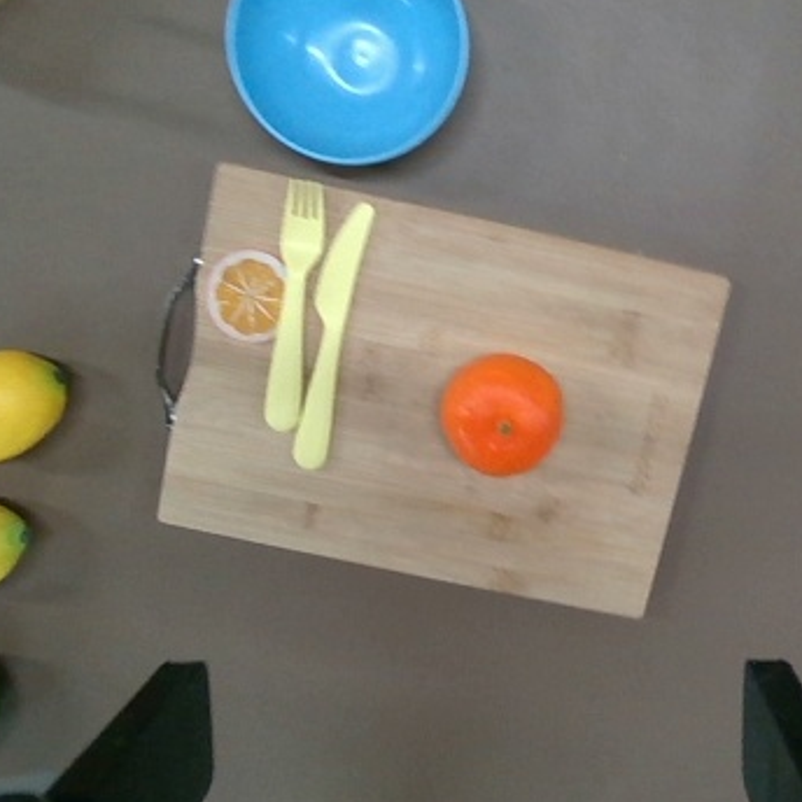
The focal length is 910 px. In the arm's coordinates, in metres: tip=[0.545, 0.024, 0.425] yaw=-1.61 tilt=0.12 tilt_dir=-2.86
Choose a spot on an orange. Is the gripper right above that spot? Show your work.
Orange: at (500, 404)
Where the gripper would land: (495, 306)
Gap right in the picture ≈ 0.002 m
Gap up in the picture ≈ -0.048 m
Picture right, in the arm's axes = (cos(yaw), sin(yaw)) = (cos(-1.61), sin(-1.61)) = (-0.039, -0.999)
Picture up, in the arm's axes = (-sin(yaw), cos(yaw)) = (0.999, -0.039)
Move = gap right * picture right + gap up * picture up = 0.002 * (-0.039, -0.999) + (-0.048) * (0.999, -0.039) = (-0.048, 0.000) m
New position = tip + move = (0.545, 0.024) + (-0.048, 0.000) = (0.497, 0.024) m
Distance to move = sqrt((-0.048)^2 + 0.000^2) = 0.048 m
Lined up (within 0.02 m)? 0.048 >= 0.02, so no
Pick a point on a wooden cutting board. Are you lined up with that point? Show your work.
Wooden cutting board: at (453, 287)
Where the gripper would land: (495, 306)
Gap right in the picture ≈ -0.026 m
Gap up in the picture ≈ 0.013 m
Picture right, in the arm's axes = (cos(yaw), sin(yaw)) = (cos(-1.61), sin(-1.61)) = (-0.039, -0.999)
Picture up, in the arm's axes = (-sin(yaw), cos(yaw)) = (0.999, -0.039)
Move = gap right * picture right + gap up * picture up = -0.026 * (-0.039, -0.999) + 0.013 * (0.999, -0.039) = (0.014, 0.025) m
New position = tip + move = (0.545, 0.024) + (0.014, 0.025) = (0.559, 0.049) m
Distance to move = sqrt(0.014^2 + 0.025^2) = 0.029 m
Lined up (within 0.02 m)? 0.029 >= 0.02, so no
